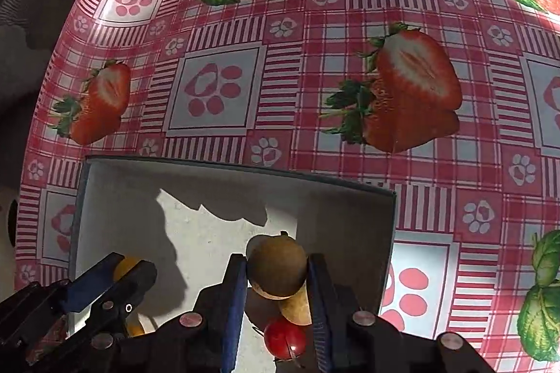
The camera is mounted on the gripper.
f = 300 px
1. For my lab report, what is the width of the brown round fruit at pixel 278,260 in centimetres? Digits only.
2.6
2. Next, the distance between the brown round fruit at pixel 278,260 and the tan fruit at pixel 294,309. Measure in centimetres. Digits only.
3.8
